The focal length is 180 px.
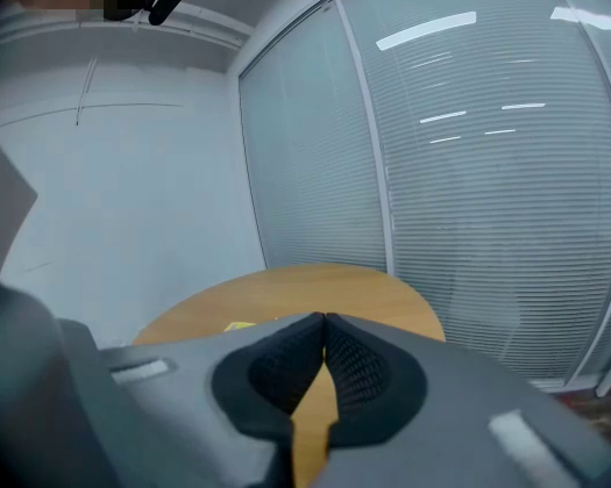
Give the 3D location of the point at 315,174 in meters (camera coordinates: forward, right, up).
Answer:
(0.939, 0.055, 0.389)

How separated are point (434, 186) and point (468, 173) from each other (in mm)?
139

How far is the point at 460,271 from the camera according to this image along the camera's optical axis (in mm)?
558

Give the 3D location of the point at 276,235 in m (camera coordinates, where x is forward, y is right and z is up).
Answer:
(1.342, -0.223, 0.065)

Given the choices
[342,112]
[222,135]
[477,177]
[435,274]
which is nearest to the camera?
[477,177]

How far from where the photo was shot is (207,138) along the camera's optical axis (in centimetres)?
135.4

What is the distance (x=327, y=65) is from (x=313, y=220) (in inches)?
35.51

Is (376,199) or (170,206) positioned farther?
(170,206)

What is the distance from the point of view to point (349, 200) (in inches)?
33.08

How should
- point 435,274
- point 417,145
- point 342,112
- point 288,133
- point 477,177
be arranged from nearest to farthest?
point 477,177 < point 417,145 < point 435,274 < point 342,112 < point 288,133

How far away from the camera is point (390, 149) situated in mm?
627

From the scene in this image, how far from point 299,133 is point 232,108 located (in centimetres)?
101.7

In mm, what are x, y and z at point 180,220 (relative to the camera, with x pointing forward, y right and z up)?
(1269, -1001, 173)

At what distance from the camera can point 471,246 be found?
508 millimetres

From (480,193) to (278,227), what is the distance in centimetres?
118.8

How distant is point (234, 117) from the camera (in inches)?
53.73

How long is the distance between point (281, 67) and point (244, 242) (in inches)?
57.31

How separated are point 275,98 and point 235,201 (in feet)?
3.084

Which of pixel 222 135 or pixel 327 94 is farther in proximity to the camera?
pixel 222 135

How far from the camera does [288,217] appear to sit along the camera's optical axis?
46.96 inches

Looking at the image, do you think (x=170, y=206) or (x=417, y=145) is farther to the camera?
(x=170, y=206)

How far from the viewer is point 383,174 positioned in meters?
0.673

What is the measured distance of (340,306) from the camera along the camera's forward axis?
0.543 metres
